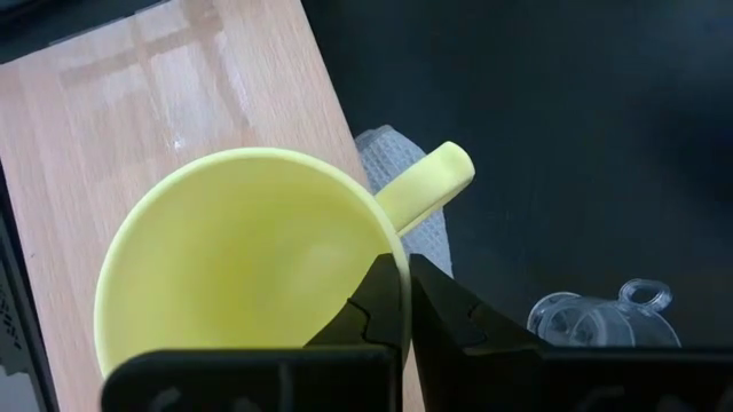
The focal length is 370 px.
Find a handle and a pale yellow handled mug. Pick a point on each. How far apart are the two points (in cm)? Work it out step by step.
Handle: pixel (436, 177), depth ≈ 11.0 cm
Pale yellow handled mug: pixel (250, 240), depth ≈ 13.4 cm
Difference in the image plane ≈ 6.6 cm
Depth difference = 13.4 - 11.0 = 2.4 cm
Distance = √(difference in the image plane² + depth difference²) = √(6.6² + 2.4²) = 7.0 cm
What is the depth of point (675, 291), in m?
0.314
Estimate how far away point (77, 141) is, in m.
0.217
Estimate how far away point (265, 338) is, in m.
0.140
